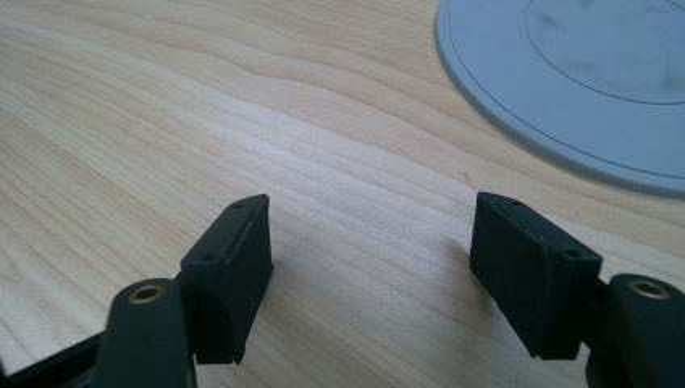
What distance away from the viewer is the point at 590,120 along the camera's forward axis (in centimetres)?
13.2

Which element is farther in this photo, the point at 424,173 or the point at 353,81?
the point at 353,81

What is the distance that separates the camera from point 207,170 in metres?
0.124

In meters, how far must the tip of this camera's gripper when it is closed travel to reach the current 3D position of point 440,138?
0.043

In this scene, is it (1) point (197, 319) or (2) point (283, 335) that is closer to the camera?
(1) point (197, 319)

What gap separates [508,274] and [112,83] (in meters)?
0.163

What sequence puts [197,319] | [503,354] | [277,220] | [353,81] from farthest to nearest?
[353,81], [277,220], [503,354], [197,319]

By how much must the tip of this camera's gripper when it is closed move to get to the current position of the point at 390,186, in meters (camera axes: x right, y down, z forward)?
(0.008, -0.009, 0.008)

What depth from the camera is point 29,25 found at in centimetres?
16.7

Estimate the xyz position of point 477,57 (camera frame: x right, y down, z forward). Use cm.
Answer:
(5.8, -5.9, 15.1)

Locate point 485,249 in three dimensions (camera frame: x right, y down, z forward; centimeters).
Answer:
(3.4, 1.3, 8.4)

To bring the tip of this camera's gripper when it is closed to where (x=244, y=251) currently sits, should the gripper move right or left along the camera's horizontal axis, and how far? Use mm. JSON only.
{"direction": "left", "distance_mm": 28}

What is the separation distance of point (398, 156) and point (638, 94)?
4.04 inches

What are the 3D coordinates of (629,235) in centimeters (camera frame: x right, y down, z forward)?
(9.1, 1.3, 11.1)

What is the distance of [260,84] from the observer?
0.478ft

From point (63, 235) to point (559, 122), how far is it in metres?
0.177

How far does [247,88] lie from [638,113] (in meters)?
0.154

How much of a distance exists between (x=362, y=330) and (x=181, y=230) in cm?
6.4

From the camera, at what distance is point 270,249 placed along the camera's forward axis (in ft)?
0.354

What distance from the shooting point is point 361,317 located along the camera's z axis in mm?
98

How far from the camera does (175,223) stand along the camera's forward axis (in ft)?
0.372

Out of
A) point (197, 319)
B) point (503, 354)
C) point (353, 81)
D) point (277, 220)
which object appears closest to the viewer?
point (197, 319)

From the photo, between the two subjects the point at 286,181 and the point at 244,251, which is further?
the point at 286,181

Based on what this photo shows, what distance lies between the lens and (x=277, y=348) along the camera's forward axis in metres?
0.094

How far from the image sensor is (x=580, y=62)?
0.488 feet

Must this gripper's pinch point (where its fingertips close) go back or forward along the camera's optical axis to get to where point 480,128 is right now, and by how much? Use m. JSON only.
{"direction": "forward", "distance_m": 0.021}
